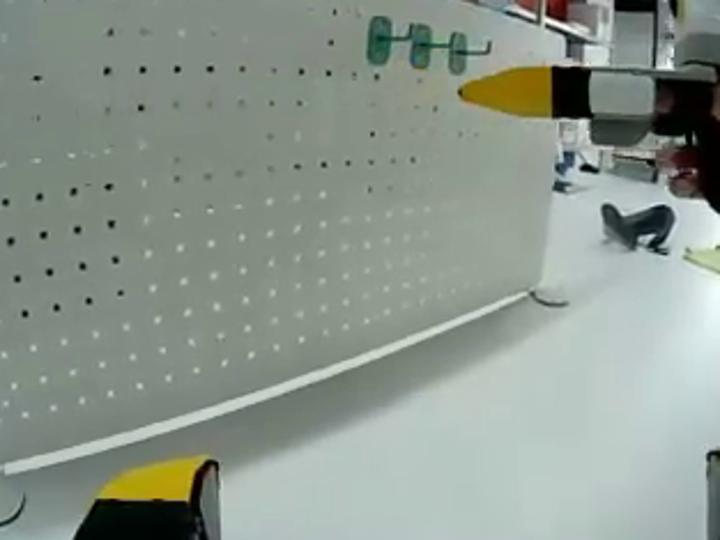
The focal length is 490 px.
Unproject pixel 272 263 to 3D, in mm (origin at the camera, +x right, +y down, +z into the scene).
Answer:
(-74, -5, 405)

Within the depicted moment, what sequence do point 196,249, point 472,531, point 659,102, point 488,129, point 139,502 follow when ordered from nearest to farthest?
1. point 139,502
2. point 659,102
3. point 472,531
4. point 196,249
5. point 488,129

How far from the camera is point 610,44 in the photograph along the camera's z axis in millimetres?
4344

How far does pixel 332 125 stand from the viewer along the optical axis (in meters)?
0.399

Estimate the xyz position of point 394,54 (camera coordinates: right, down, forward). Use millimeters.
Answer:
(26, -196, 412)

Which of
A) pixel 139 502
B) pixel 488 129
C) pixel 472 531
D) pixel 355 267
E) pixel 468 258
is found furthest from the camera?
pixel 468 258

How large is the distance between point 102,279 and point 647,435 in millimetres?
459

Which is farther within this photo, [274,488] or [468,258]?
[468,258]

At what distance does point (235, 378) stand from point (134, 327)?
10.6 cm

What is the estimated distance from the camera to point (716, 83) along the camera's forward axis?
18.4 cm

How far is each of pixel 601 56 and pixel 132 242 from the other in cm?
514.3

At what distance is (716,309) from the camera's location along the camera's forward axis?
0.598m

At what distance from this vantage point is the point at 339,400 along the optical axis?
0.438 meters

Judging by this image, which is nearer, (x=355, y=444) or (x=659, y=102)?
(x=659, y=102)

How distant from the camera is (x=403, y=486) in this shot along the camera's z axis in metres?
0.333

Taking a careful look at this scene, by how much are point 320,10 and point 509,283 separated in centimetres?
43.5

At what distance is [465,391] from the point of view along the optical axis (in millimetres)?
450

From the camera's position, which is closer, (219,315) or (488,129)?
(219,315)

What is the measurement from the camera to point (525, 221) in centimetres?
61.8

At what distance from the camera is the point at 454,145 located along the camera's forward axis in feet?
1.617

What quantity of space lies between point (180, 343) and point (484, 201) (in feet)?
1.205

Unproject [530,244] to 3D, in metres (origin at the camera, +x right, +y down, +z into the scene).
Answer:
(0.234, -0.034, 0.642)

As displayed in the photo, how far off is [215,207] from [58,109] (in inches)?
5.61
